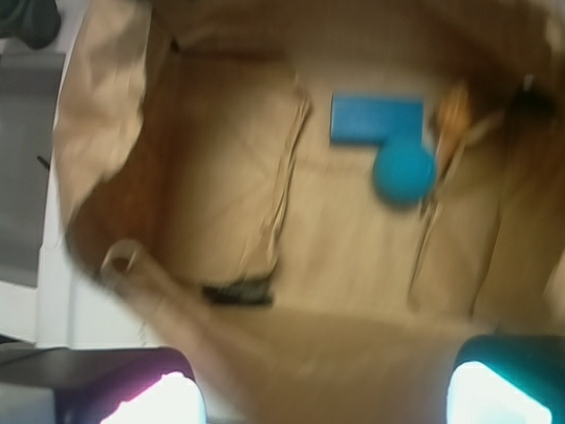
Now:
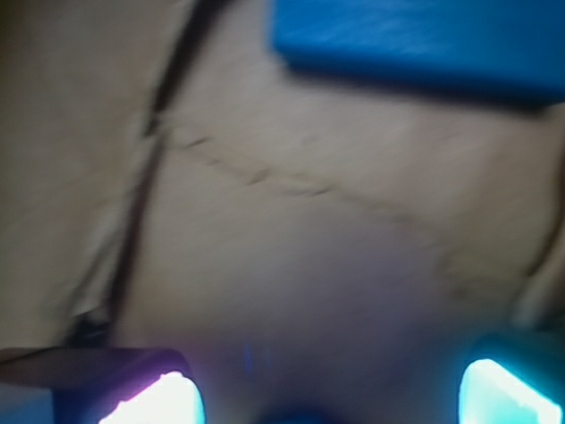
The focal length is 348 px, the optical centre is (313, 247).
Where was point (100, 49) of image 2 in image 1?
[265, 138]
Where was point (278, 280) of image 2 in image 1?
[339, 207]
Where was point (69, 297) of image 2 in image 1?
[268, 222]
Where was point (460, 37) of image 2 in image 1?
[380, 118]
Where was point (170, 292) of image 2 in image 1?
[299, 220]
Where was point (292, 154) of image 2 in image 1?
[336, 162]
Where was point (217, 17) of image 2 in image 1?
[304, 123]
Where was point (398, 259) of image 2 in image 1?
[379, 190]
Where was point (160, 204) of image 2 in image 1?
[293, 187]
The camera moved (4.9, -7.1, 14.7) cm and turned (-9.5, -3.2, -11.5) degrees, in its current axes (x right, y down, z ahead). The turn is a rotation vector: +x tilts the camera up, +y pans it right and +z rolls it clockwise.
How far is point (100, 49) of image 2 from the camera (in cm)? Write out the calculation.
Match in image 1: (265, 138)
Lens distortion: too large to triangulate
Depth ≈ 7.6 cm
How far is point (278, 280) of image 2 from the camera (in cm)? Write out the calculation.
Match in image 1: (339, 207)
Lens distortion: small
Corrected for the turn = (339, 207) rotated by (9.5, 3.2, 11.5) degrees = (373, 155)
Shift in y = 155 - 280 = -125 px
Pixels from centre = 155 - 247 = -92 px
Depth = (focal length * move down - pixels from centre * move ahead) / shift = (348 * (-7.1) - (-92) * 14.7) / (-125) = (-2470.8 - (-1352.4)) / (-125) = -1118.4 / (-125) = 8.9 cm
